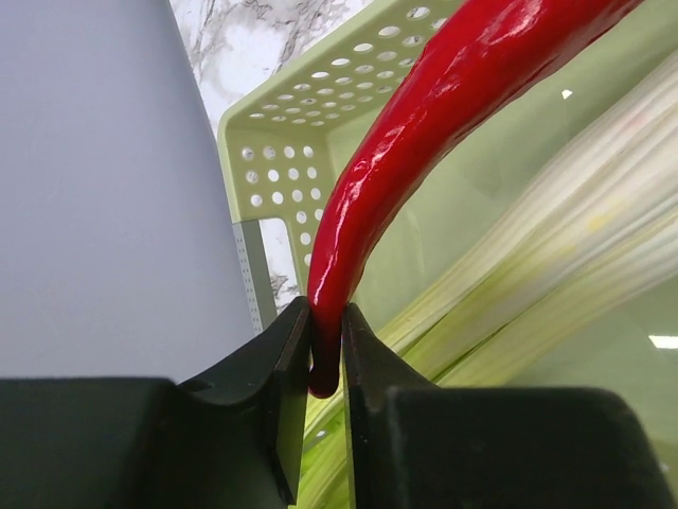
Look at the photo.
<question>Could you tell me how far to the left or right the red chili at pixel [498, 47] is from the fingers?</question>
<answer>Just about 0.038 m to the right.</answer>
